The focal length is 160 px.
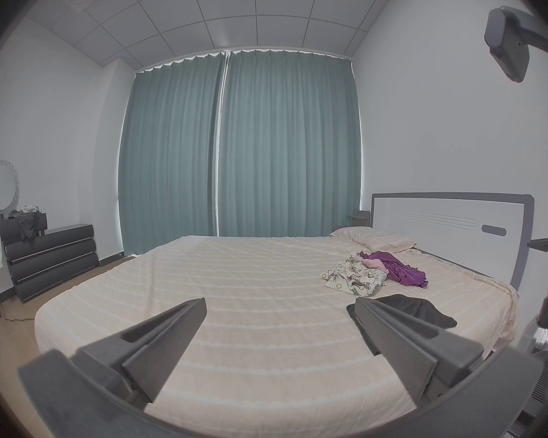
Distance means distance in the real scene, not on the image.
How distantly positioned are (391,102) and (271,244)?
1786 millimetres

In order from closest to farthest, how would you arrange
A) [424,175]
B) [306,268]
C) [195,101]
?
[306,268], [424,175], [195,101]

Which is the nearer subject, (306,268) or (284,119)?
(306,268)

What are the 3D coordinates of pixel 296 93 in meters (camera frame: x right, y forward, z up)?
(0.269, 1.742, 1.584)

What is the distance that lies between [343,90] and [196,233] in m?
2.695

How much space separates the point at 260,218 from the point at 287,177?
1.889 feet

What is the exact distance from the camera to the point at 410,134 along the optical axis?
3.262 feet

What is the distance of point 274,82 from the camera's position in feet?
5.630

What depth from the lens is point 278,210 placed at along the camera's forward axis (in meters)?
1.907

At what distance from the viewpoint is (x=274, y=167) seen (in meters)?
1.845

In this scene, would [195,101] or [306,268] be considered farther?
[195,101]

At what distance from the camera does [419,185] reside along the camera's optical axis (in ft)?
3.200

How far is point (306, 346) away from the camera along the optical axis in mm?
345

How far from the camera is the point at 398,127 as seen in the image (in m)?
1.131

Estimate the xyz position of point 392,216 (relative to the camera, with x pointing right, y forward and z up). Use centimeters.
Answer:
(107.6, 127.7, 2.4)

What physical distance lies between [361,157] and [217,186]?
70.83 inches

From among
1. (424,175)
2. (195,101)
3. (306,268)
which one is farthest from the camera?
(195,101)

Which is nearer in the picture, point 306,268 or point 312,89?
point 306,268

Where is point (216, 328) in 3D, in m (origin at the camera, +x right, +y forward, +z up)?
(-0.168, 0.404, -0.316)

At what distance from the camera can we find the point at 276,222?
1925mm

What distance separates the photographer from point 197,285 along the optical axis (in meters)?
0.640

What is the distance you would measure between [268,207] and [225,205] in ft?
1.656

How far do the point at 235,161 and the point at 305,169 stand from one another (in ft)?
2.690
